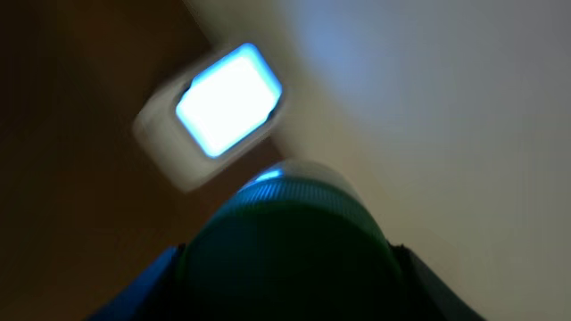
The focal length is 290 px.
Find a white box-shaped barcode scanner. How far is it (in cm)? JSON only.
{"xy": [207, 116], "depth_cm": 27.6}
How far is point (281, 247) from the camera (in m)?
0.068
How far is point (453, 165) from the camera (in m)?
0.250
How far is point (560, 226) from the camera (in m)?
0.217
